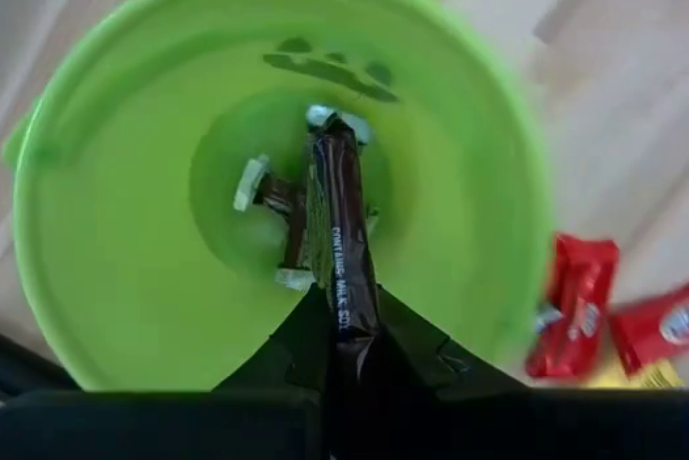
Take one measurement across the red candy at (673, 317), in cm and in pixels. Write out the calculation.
True size ≈ 3.2 cm
Edge pixels: (663, 295), (687, 349)
Size in pixels = √((687 - 663)² + (349 - 295)²) = 59 px
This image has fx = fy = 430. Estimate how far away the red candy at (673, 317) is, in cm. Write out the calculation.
Depth = focal length · true size / size in pixels = 430 · 3.2 / 59 = 23.3 cm
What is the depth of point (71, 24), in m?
0.21
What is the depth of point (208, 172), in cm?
22.1
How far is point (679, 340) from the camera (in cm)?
23.8
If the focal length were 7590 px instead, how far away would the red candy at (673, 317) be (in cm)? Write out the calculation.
Depth = focal length · true size / size in pixels = 7590 · 3.2 / 59 = 411.7 cm
